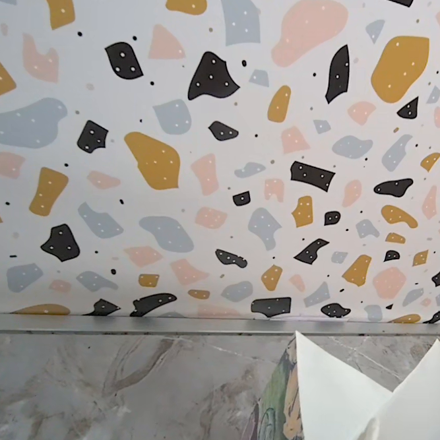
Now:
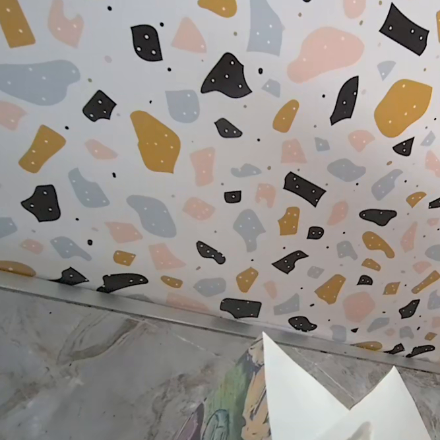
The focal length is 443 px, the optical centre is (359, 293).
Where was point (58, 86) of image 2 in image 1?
[48, 125]
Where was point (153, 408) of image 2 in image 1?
[202, 422]
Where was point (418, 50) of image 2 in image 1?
[407, 1]
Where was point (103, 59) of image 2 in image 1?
[85, 88]
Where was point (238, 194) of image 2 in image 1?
[247, 195]
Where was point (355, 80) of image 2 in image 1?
[344, 49]
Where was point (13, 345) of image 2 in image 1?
[60, 386]
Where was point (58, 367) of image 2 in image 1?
[104, 399]
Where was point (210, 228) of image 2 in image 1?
[225, 234]
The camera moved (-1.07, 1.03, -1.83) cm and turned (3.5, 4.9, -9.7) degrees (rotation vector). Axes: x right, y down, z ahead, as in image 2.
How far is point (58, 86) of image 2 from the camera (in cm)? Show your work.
Match in image 1: (48, 125)
Lens distortion: small, but non-square pixels can throw off triangulation
Estimated depth ≈ 35.1 cm
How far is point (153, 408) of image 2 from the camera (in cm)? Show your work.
Match in image 1: (202, 422)
Lens distortion: small, but non-square pixels can throw off triangulation
Estimated depth ≈ 44.4 cm
